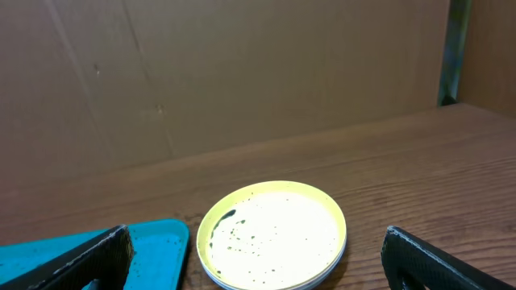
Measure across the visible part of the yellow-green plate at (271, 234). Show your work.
Real size ≈ 18.3 cm
Edges: (197, 235), (346, 235)
Size in pixels = 346 − 197 = 149 px
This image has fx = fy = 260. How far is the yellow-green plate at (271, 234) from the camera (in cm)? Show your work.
Depth = focal length × real size ÷ size in pixels = 260 × 18.3 ÷ 149 = 31.9 cm
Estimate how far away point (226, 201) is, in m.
0.393
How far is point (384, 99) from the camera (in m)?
0.616
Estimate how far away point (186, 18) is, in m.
0.518
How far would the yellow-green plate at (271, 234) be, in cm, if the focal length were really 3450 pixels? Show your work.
Depth = focal length × real size ÷ size in pixels = 3450 × 18.3 ÷ 149 = 423.7 cm
